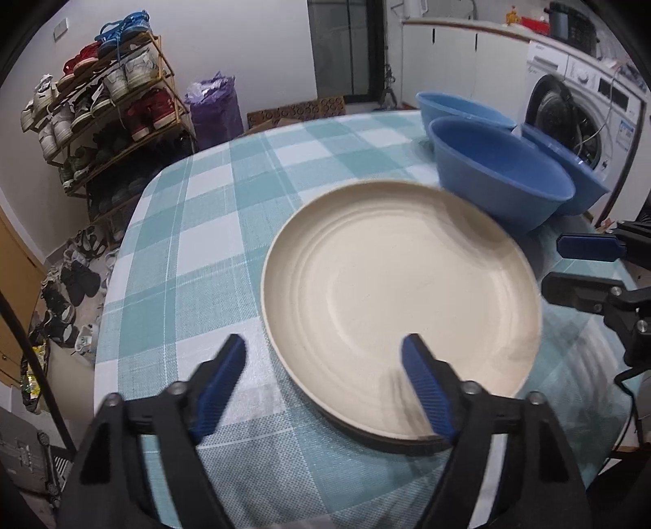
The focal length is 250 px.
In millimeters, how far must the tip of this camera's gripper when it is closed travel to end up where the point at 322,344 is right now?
30

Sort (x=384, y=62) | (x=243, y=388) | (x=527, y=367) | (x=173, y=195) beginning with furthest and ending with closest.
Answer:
(x=384, y=62) → (x=173, y=195) → (x=243, y=388) → (x=527, y=367)

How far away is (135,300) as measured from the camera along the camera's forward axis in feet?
0.67

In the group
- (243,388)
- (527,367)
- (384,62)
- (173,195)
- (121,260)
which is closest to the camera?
(527,367)

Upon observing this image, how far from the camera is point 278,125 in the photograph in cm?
94.3

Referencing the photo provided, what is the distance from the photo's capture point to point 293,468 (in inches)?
4.57

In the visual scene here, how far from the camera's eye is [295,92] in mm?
1000

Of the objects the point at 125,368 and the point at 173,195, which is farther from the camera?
the point at 173,195

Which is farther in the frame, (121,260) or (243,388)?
(121,260)

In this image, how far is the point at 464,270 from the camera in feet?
0.60

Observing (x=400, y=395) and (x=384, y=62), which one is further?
(x=384, y=62)

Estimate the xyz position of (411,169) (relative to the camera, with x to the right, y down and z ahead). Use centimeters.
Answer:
(12.2, -13.9, 31.0)

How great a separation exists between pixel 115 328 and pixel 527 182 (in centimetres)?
48.7

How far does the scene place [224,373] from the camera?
8.3 centimetres

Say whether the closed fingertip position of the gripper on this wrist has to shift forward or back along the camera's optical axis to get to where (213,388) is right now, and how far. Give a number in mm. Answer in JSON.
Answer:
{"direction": "back", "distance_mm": 58}

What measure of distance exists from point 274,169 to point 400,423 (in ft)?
1.10

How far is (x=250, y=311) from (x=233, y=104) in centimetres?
96.5

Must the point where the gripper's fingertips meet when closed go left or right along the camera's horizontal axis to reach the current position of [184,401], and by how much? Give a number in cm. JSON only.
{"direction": "left", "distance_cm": 4.4}

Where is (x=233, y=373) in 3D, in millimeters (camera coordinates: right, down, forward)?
(-37, 42, 92)

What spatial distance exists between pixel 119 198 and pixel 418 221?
1164 millimetres

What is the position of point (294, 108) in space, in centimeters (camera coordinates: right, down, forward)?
(-14.1, -78.1, 101.7)

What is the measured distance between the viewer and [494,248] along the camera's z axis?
17.7cm

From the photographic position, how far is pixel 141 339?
6.93 inches

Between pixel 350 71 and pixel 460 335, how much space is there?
2.08 metres

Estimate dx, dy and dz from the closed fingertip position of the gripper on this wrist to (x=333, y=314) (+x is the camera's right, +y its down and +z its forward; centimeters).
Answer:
(0.7, -0.4, 4.2)

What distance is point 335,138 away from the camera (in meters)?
0.39

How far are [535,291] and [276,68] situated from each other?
1.27m
